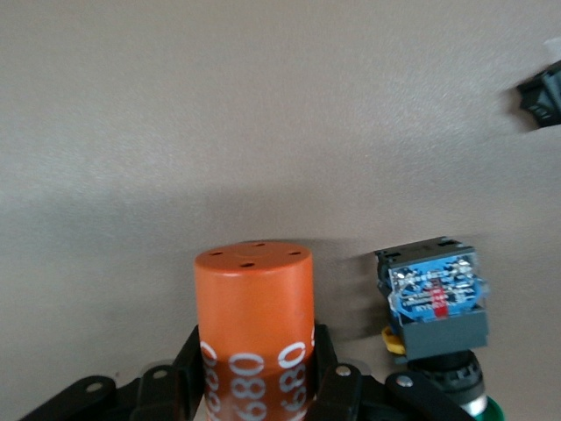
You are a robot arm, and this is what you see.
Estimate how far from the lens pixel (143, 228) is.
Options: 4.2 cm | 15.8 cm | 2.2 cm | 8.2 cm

15.8 cm

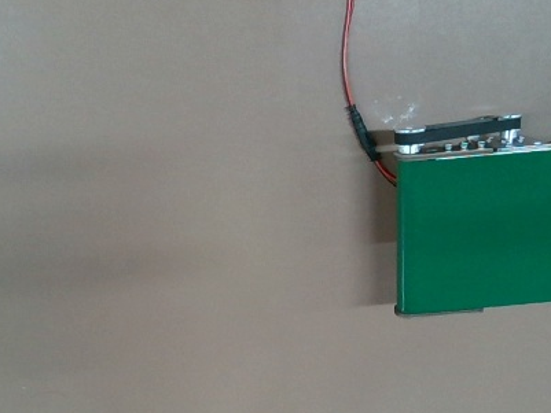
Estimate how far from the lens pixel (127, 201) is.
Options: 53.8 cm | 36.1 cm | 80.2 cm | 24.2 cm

53.8 cm

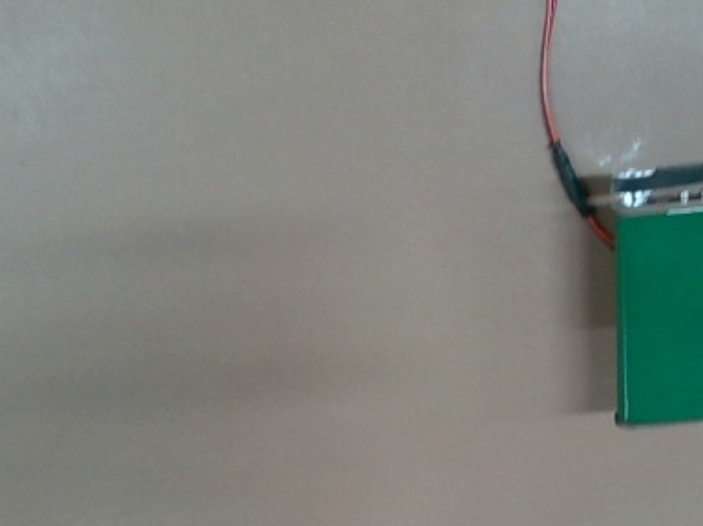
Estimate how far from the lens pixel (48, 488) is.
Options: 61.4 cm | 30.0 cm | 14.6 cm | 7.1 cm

61.4 cm

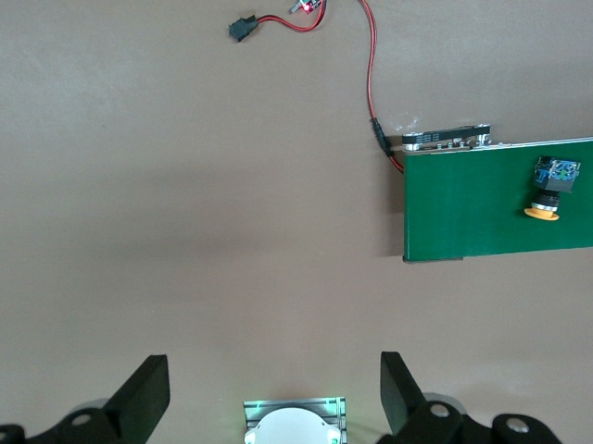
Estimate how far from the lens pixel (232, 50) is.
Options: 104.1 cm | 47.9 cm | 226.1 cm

47.9 cm

